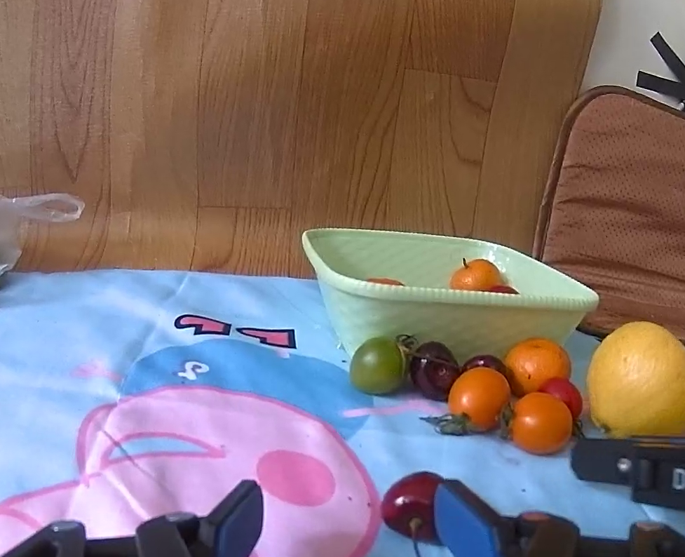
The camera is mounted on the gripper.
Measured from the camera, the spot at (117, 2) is 41cm away.
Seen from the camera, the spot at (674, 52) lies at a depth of 46cm.
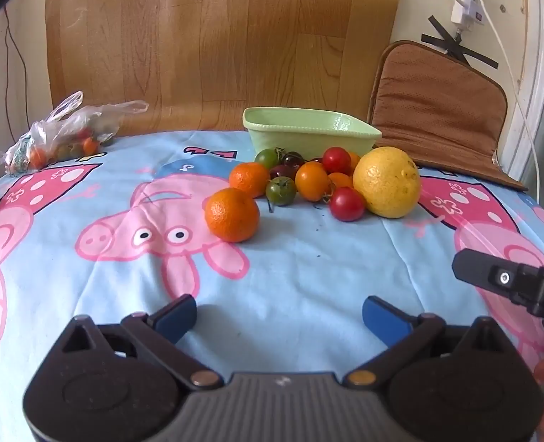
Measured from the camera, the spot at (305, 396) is 5cm away.
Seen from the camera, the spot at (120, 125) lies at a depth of 44cm.
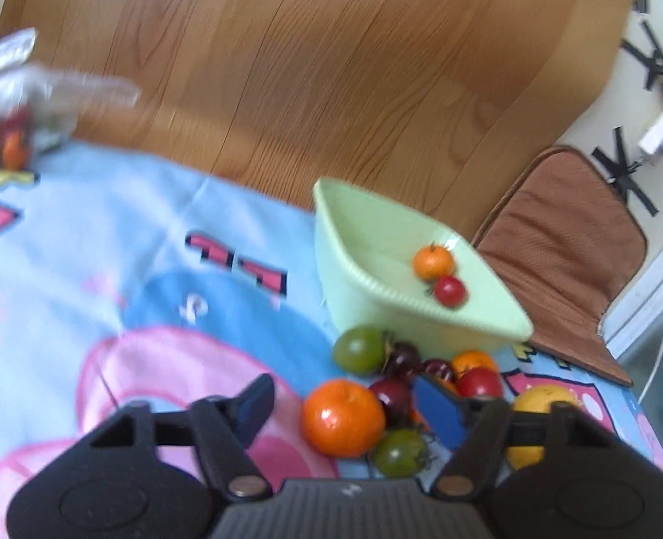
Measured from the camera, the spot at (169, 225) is 24cm away.
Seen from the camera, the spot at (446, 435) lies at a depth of 10cm.
